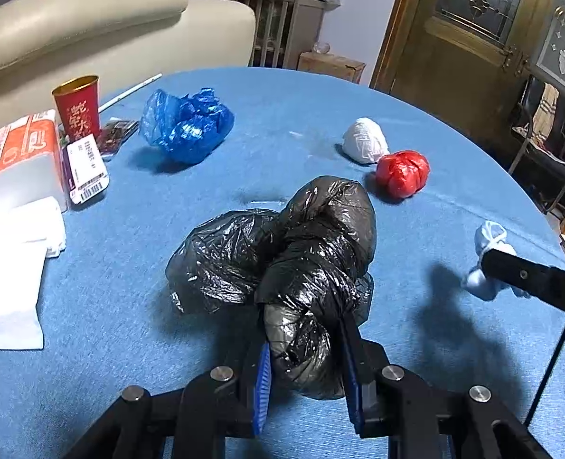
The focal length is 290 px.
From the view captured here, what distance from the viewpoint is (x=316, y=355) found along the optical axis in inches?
3.79

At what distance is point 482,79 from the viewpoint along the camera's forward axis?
1.786m

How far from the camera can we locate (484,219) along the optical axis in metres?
0.312

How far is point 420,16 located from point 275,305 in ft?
8.653

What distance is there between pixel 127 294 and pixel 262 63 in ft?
6.873

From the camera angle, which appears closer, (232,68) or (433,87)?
(232,68)

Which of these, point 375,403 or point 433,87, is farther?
point 433,87

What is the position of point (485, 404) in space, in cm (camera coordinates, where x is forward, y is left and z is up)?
(5.1, -5.2, -4.5)

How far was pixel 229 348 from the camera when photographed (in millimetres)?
169

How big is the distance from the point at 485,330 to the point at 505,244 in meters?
0.078

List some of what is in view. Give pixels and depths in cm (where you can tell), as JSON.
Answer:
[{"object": "crumpled blue bag", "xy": [187, 125], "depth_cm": 26.8}, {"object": "labelled packet", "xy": [87, 167], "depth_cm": 24.8}, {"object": "cream leather chair", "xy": [66, 20]}, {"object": "red paper cup", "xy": [78, 106], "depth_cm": 27.5}, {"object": "blue table", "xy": [123, 298], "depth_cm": 18.1}, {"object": "knotted black bag", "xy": [289, 260], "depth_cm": 11.7}]

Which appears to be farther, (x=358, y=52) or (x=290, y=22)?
(x=358, y=52)

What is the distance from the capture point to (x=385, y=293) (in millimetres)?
214

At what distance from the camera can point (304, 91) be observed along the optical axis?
0.524 m

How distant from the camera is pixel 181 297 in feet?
0.445

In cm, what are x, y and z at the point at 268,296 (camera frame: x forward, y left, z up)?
(10.5, 0.5, -2.5)

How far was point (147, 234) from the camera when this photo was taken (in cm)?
22.5

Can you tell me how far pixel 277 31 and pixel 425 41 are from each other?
1241mm
